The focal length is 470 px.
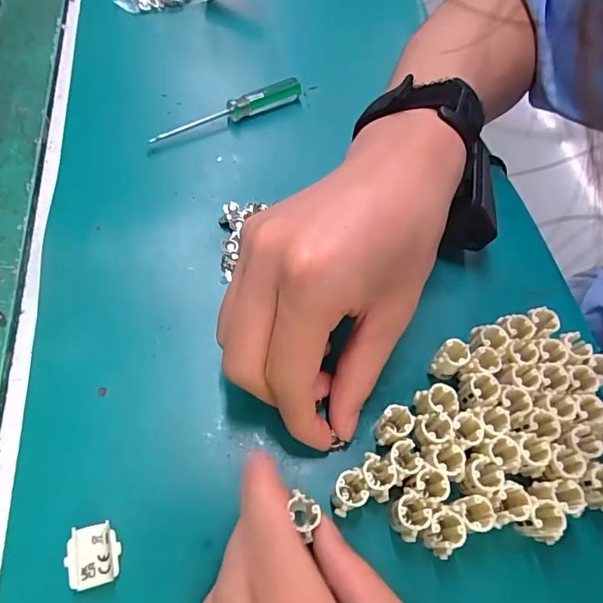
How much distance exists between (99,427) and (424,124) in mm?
215

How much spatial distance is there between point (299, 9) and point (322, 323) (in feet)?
1.40

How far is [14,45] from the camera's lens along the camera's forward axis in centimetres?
34.0

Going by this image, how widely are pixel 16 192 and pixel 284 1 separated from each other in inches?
13.18

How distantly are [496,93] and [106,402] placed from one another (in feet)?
1.04

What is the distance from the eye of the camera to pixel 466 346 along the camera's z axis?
0.24 m

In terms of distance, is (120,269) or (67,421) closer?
(67,421)

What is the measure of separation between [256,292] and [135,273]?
0.10 m

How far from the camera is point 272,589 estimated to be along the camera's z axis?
150mm

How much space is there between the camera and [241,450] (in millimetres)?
226

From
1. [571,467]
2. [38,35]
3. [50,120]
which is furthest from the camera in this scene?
[38,35]

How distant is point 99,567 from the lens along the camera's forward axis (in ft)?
0.60

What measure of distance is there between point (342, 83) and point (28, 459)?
52.6cm

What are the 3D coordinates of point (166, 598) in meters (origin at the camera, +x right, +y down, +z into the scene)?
(-0.056, 0.121, 0.193)

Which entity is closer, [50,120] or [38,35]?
[50,120]

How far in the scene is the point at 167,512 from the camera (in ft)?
0.68

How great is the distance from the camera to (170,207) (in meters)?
0.29

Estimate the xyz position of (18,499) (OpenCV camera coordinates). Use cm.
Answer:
(-12.3, 8.6, 20.1)

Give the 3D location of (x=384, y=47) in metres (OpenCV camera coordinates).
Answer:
(0.095, -0.295, 0.547)

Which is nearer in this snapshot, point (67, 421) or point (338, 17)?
point (67, 421)

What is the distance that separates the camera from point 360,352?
0.21 m

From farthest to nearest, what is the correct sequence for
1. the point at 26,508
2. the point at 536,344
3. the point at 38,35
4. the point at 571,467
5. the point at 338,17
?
the point at 338,17 > the point at 38,35 > the point at 536,344 > the point at 571,467 > the point at 26,508

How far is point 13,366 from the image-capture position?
0.761ft
